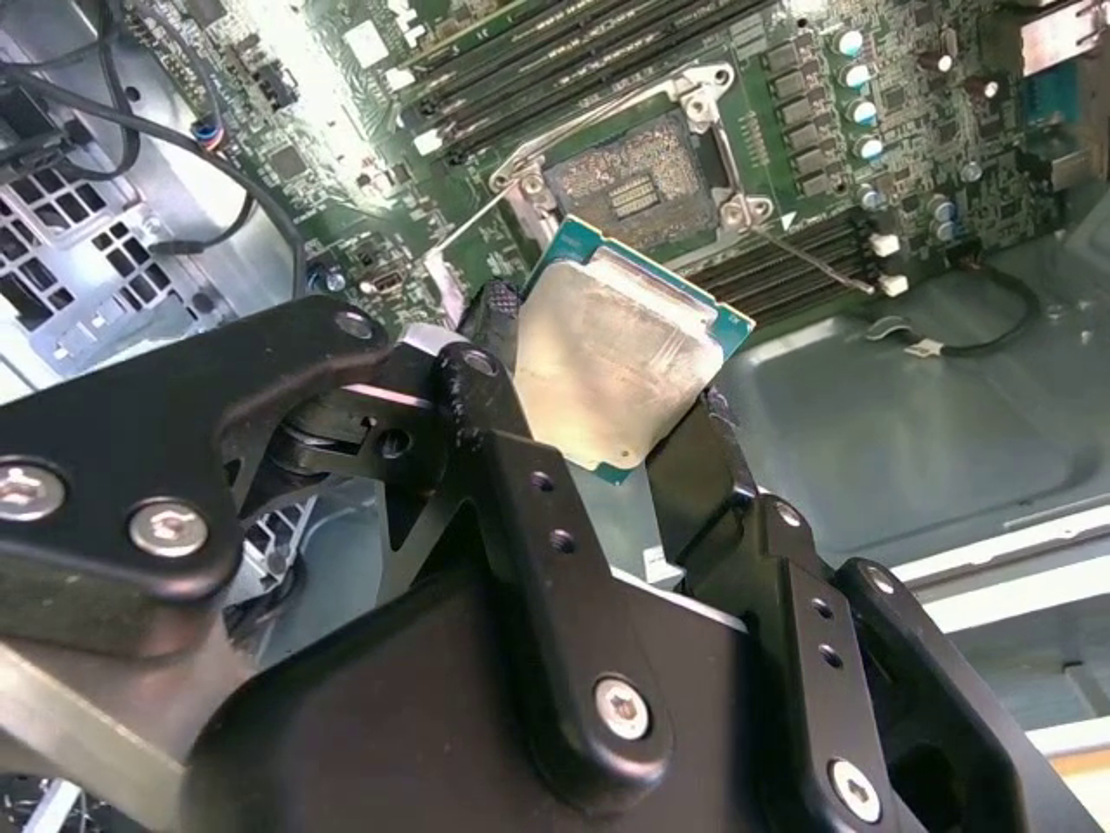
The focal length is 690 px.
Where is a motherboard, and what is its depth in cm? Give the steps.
Position in the image: (791, 151)
Endpoints: (241, 165), (1090, 165)
Size in pixels = 1090 - 241 = 849 px
Physical size ~ 32.6 cm
Depth = focal length * physical size / size in pixels = 690 * 32.6 / 849 = 26.5 cm
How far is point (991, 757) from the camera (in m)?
0.082
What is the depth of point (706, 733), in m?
0.074
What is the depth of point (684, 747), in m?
0.070
